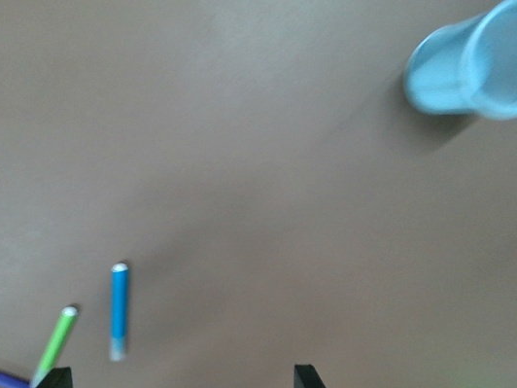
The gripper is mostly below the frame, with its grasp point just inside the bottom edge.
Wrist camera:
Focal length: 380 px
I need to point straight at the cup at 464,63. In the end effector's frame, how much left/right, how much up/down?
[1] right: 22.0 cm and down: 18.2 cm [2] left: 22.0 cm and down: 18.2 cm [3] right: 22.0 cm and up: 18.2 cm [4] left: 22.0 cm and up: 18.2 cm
3
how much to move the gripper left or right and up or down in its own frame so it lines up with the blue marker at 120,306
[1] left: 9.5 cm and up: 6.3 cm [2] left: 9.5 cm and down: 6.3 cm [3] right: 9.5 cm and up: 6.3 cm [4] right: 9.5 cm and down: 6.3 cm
2
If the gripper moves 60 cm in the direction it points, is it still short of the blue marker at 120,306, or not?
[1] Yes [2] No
2
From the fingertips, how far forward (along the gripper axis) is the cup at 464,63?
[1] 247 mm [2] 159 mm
2
